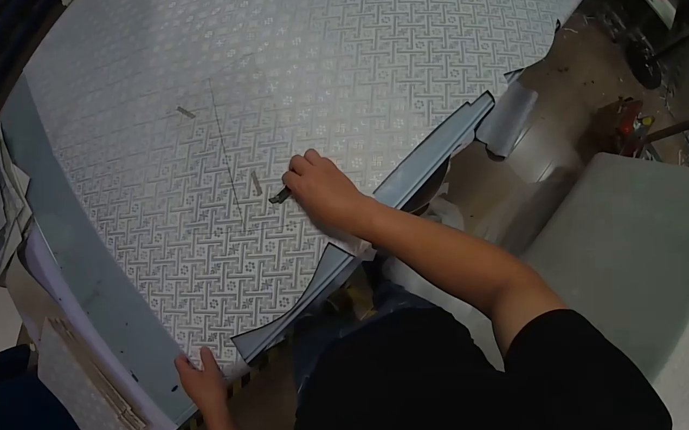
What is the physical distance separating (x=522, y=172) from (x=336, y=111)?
120.8cm

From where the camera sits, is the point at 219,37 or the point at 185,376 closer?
the point at 185,376

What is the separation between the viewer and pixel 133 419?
53.6 centimetres

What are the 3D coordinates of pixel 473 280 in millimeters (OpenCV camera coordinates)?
(162, 82, 392)

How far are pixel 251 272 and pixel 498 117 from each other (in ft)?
4.565

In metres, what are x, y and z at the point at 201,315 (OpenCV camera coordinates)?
(-0.266, 0.189, 0.565)

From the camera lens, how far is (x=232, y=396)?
1475 millimetres

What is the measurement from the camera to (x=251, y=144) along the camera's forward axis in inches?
22.59

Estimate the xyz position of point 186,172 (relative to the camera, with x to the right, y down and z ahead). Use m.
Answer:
(-0.299, -0.080, 0.579)

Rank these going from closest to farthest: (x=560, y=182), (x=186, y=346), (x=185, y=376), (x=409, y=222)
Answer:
(x=409, y=222) → (x=185, y=376) → (x=186, y=346) → (x=560, y=182)

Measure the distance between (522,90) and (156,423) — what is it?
1.947 metres

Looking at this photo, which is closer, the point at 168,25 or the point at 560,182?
the point at 168,25

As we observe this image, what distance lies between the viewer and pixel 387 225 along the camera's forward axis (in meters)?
0.447

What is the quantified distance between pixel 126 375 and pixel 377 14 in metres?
0.954

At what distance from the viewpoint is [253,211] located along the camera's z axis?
56.7 centimetres

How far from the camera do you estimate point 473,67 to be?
558 mm

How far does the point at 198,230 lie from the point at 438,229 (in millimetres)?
419

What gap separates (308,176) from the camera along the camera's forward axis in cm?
49.2

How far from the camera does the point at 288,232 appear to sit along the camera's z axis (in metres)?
0.564

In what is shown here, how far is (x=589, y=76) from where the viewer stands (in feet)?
4.577

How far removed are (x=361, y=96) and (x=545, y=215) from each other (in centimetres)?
118.2

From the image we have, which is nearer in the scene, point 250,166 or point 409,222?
point 409,222

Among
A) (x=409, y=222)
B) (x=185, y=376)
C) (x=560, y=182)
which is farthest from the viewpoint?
(x=560, y=182)
